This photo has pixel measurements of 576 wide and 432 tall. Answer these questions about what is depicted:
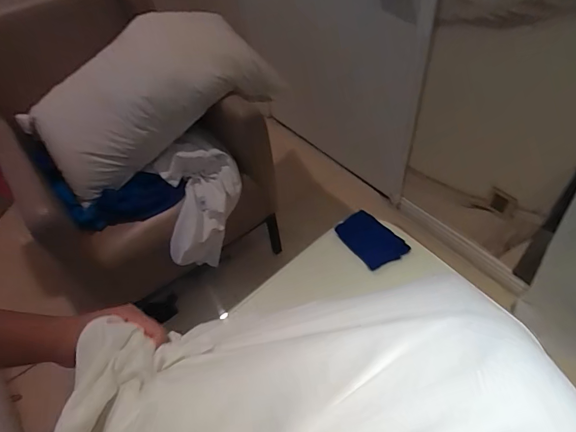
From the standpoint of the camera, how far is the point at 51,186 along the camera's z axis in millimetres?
1135

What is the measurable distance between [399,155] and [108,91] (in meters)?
1.118

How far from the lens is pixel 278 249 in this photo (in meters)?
1.511

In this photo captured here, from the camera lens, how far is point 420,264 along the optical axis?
79.2 cm

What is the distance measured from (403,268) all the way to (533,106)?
2.465 feet

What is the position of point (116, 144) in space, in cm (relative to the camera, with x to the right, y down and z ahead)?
(-47.8, -19.6, 109.7)

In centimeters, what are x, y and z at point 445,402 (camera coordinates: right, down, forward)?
(15.9, 18.8, 36.0)

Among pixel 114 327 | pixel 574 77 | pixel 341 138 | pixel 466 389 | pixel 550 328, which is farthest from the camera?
pixel 341 138

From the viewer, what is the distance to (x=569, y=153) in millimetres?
1152

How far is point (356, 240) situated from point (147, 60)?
2.771 ft

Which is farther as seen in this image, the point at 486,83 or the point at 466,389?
the point at 486,83

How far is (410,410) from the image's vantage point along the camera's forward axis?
347 mm

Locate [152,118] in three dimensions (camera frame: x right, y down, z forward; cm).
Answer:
(-38.3, -27.4, 111.5)

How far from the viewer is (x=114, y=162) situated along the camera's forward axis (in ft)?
3.625

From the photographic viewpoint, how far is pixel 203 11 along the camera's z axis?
130.3 cm

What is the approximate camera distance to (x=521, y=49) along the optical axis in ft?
3.452

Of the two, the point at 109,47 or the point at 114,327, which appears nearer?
the point at 114,327

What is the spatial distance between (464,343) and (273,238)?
1047mm

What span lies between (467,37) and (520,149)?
409mm

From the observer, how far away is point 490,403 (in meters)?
0.369

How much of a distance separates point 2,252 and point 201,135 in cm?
118.3

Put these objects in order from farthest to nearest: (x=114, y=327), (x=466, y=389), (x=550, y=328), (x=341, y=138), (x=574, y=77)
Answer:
(x=341, y=138) → (x=550, y=328) → (x=574, y=77) → (x=466, y=389) → (x=114, y=327)

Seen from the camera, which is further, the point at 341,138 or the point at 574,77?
the point at 341,138
